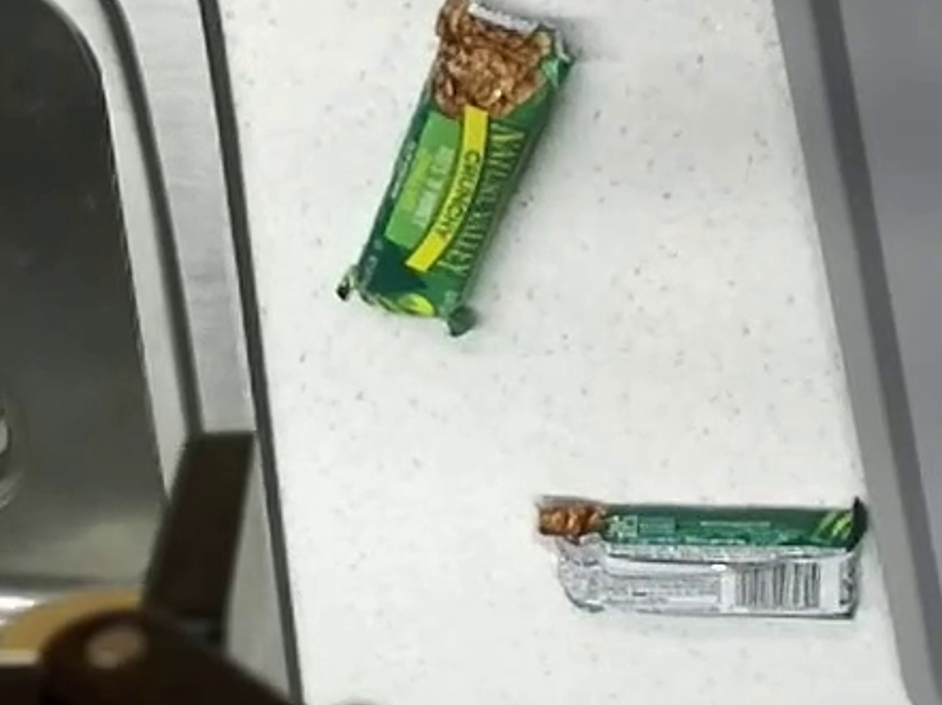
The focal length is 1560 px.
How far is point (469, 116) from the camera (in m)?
0.533
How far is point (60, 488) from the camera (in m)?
0.828
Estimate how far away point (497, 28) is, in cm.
52.1
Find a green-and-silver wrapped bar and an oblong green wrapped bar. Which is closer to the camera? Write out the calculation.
Green-and-silver wrapped bar: pixel (715, 563), depth ≈ 62.6 cm
Oblong green wrapped bar: pixel (461, 179), depth ≈ 54.5 cm
Depths: 54.5 < 62.6
Closer to the camera: oblong green wrapped bar
